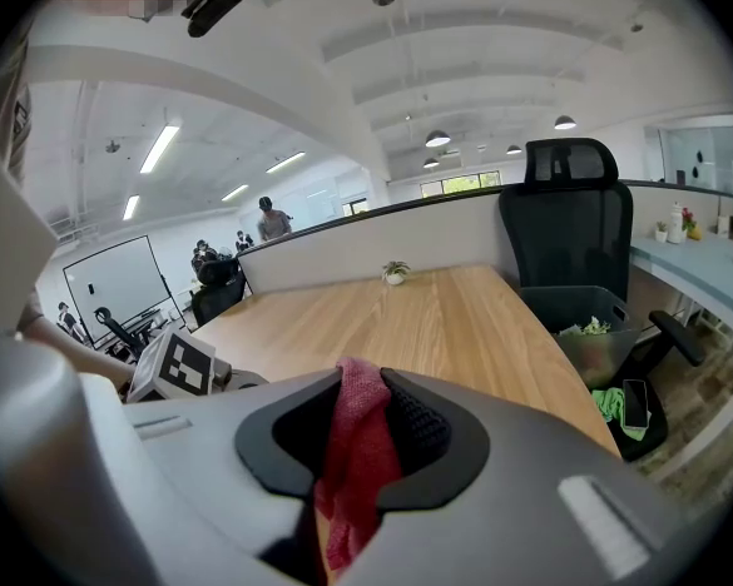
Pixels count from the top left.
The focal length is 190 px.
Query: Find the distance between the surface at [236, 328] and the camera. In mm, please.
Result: ~642 mm
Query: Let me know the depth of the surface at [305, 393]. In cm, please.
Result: ~7.6 cm
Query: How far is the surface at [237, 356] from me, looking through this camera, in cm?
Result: ~46.7 cm
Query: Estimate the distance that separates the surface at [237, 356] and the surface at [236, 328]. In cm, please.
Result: ~22.5 cm
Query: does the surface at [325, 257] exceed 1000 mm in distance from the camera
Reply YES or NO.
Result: NO
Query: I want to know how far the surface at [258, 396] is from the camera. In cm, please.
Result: ~6.7 cm
